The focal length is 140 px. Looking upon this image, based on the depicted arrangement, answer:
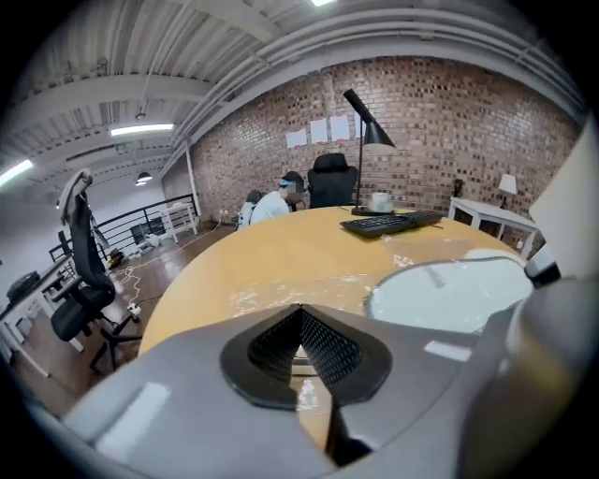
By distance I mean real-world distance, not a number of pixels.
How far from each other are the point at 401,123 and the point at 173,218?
4866 mm

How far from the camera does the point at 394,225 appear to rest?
1.157 ft

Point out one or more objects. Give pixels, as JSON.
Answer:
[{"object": "held slipper", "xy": [448, 293]}]

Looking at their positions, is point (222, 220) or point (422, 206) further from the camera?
point (222, 220)

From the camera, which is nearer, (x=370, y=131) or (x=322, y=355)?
(x=322, y=355)

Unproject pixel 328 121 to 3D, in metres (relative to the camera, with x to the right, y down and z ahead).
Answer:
(0.371, -1.406, 1.414)

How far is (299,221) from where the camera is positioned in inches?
22.29

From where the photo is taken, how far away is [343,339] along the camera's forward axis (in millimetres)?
61

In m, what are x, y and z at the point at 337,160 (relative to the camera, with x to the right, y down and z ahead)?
(0.373, -0.732, 1.231)

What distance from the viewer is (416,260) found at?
0.781 feet

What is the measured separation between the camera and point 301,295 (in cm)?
20.0

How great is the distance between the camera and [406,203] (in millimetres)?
1349

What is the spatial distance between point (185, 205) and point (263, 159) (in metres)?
2.008

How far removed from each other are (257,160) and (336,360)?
258.3 centimetres

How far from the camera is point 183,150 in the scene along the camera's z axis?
3.131 m

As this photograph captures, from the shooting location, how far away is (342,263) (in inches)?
10.57

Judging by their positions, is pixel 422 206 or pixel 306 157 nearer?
pixel 422 206

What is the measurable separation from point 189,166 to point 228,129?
1.927 m
